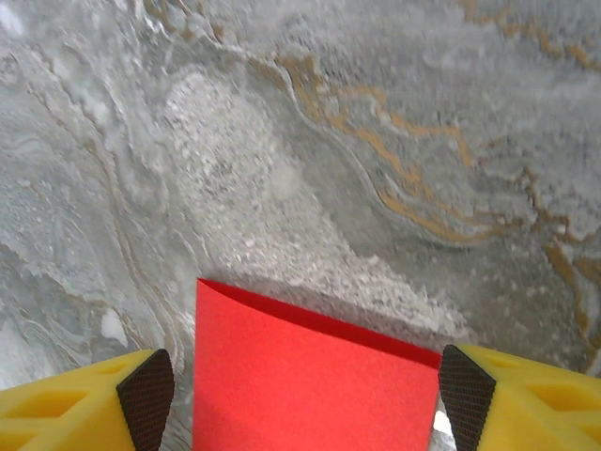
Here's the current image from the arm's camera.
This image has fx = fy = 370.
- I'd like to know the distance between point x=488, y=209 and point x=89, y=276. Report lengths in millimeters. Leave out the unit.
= 189
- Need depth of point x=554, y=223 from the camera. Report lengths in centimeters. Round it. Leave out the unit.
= 9
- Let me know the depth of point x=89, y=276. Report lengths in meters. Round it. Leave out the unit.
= 0.19
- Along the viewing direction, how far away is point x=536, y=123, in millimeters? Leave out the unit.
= 87
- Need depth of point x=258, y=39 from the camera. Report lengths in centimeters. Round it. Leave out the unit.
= 12
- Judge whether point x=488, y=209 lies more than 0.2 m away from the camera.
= nope
